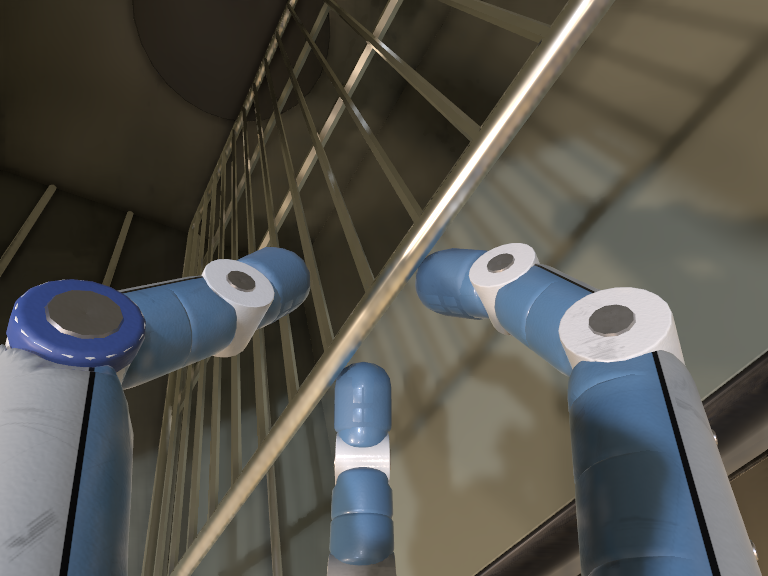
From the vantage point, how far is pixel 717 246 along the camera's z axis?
190mm

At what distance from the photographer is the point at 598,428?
64mm

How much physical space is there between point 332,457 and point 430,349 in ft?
0.471

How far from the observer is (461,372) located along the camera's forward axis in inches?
11.51

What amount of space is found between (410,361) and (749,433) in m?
0.198

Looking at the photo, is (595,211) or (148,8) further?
(148,8)

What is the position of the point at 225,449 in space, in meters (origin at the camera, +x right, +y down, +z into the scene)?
(-0.119, 0.121, 0.343)

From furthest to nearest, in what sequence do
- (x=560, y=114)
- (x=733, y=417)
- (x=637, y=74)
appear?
(x=560, y=114)
(x=637, y=74)
(x=733, y=417)

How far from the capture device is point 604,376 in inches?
2.72

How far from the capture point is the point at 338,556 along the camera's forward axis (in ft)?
0.393

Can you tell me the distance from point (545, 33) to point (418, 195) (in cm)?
30.4

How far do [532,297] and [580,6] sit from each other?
2.34 inches

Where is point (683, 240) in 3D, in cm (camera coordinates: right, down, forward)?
(13.2, -2.1, 20.2)

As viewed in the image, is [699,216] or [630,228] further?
[630,228]

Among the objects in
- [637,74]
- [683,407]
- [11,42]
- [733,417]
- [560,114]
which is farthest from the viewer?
[11,42]

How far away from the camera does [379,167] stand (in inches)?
19.01

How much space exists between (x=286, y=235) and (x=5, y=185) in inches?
10.71

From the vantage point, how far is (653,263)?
0.689 ft

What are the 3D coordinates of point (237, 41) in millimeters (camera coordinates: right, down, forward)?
(-135, -227, 421)

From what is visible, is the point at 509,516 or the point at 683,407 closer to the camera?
the point at 683,407

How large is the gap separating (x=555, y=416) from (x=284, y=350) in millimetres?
142

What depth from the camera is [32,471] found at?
51mm

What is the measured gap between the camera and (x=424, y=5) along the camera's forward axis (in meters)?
0.444
